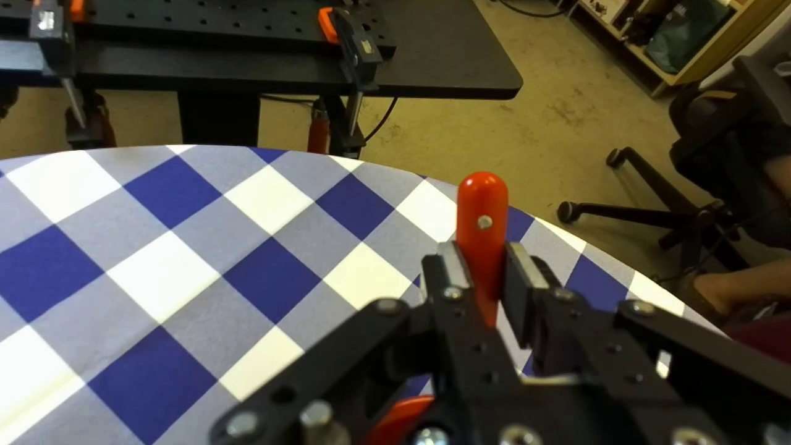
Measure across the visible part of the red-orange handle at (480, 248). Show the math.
Real size ≈ 1.6 cm
Endpoints: (460, 248), (504, 249)
Apparent size = √((504 - 460)² + (249 - 248)²) = 44 px
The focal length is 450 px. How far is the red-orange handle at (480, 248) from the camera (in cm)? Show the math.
Distance = focal length × real size / apparent size = 450 × 1.6 / 44 = 16.4 cm
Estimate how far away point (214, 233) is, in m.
0.281
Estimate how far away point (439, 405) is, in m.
0.092
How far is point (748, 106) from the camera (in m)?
1.152
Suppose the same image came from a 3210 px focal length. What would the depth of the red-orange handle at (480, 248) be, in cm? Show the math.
Distance = focal length × real size / apparent size = 3210 × 1.6 / 44 = 116.7 cm
